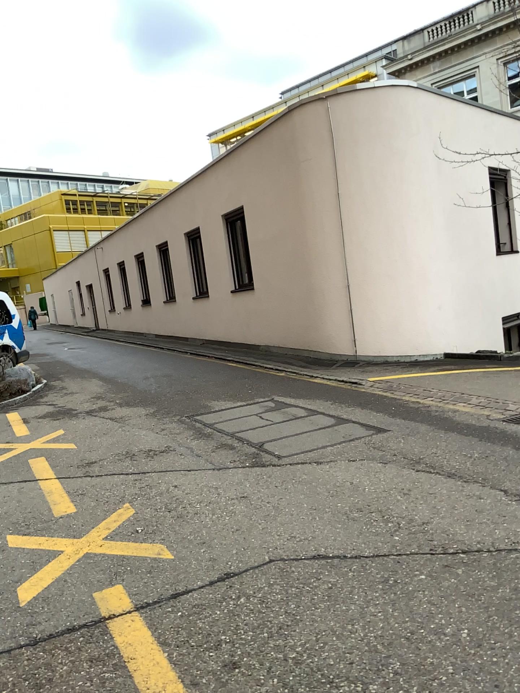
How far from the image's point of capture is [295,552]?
307 centimetres

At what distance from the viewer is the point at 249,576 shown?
112 inches

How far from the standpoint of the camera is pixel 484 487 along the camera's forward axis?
369 centimetres

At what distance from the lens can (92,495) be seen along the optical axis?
418 centimetres

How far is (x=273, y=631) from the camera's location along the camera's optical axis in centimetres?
240

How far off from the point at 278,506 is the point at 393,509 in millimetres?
721

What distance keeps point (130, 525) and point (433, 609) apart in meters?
1.90

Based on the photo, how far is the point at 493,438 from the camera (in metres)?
4.63

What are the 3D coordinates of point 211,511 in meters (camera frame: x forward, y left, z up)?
(3.72, 0.31, -1.12)

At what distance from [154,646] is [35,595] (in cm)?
83

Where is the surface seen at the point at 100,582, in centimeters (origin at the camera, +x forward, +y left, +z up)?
(296, 82, -125)

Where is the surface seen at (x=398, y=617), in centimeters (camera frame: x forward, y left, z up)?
(242, -59, -117)

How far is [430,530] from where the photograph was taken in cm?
318

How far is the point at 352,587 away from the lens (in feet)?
8.77

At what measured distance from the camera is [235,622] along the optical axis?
8.13 ft
